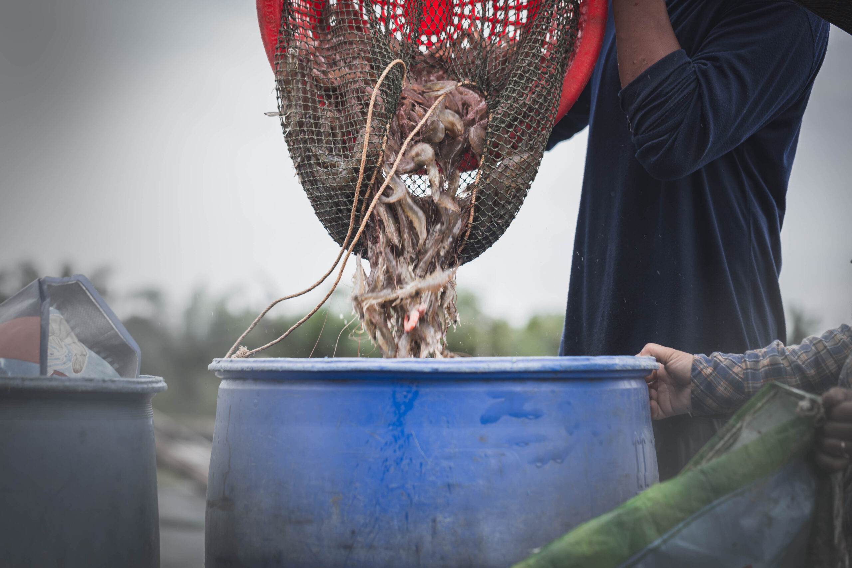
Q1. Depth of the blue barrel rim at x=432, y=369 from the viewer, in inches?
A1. 37.1 in

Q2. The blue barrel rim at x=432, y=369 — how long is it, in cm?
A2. 58.0 cm

